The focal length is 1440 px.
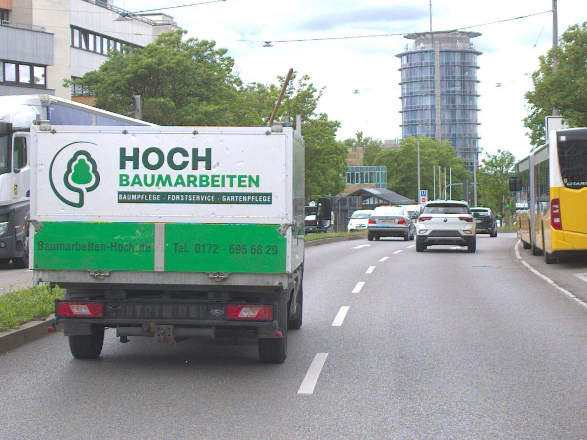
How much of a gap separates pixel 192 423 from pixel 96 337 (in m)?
2.89

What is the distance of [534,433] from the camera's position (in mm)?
9662

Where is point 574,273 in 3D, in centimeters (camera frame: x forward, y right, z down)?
(2957, 574, 109)

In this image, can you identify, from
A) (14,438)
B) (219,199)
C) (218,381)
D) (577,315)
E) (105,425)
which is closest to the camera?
(14,438)

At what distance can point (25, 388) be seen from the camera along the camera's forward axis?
11.2 meters

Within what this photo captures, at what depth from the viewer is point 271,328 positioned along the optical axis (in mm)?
11618

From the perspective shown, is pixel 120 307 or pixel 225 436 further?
pixel 120 307

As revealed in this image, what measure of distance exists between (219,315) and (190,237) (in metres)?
0.76

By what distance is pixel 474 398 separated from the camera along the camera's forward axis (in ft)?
36.6

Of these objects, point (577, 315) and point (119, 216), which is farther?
point (577, 315)

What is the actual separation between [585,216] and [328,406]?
2181 cm

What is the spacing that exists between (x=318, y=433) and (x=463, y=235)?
3303 cm

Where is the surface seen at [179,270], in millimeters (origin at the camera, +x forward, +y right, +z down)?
(11219, -894, 389)

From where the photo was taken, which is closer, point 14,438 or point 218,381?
point 14,438

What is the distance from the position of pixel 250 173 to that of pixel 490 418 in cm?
264

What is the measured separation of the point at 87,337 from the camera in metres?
12.2

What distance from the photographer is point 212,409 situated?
1032cm

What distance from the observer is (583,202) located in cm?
3150

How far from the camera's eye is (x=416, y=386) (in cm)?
1189

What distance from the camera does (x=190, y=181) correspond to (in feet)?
36.8

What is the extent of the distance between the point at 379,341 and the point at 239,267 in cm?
454

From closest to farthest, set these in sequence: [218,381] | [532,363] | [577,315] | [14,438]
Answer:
[14,438]
[218,381]
[532,363]
[577,315]

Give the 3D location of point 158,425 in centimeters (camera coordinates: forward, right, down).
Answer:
(975, -92, 139)
